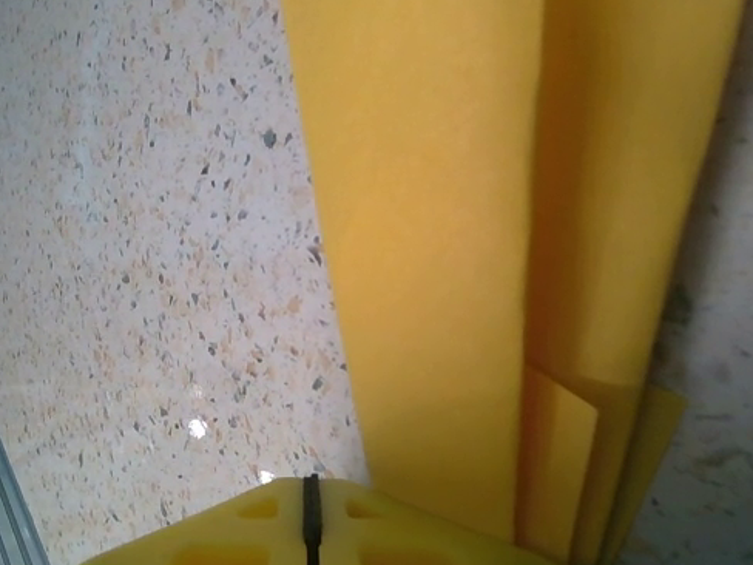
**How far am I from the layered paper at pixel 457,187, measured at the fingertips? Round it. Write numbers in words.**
Five centimetres.

